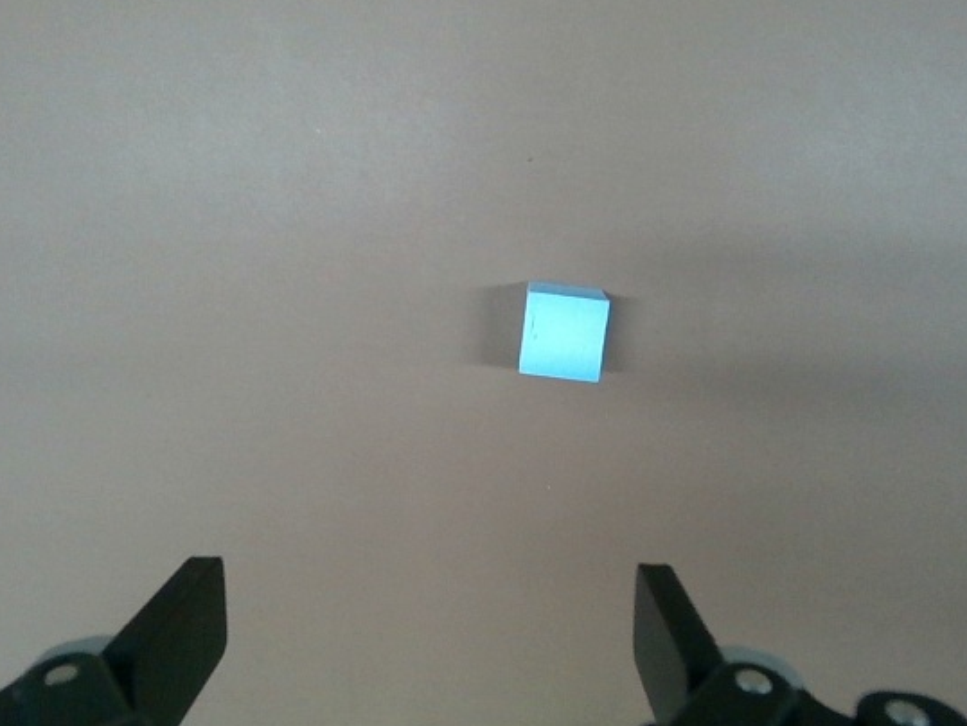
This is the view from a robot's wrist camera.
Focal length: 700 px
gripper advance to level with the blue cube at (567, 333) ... 13.5 in
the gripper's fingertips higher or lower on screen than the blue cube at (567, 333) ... Lower
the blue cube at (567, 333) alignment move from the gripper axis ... Right 3.0 in and up 1.5 in
